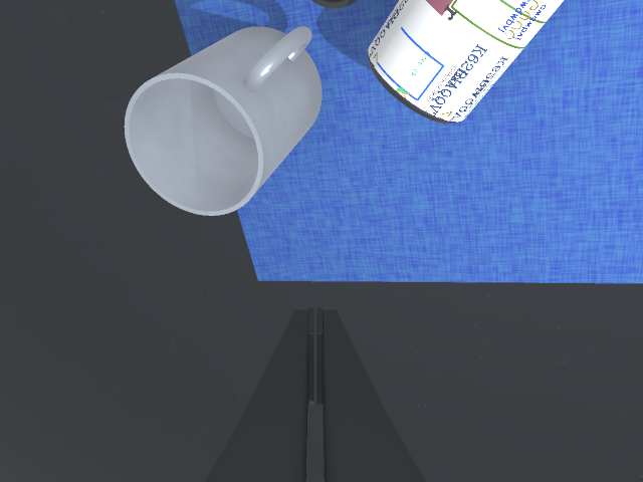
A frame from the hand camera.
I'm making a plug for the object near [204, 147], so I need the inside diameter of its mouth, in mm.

83

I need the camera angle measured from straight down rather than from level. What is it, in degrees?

36

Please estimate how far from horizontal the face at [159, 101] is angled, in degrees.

90

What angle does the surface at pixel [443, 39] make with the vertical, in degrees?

83

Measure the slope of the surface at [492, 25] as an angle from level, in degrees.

19

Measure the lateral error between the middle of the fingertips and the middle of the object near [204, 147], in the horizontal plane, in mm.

140

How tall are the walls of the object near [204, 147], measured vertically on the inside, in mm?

112

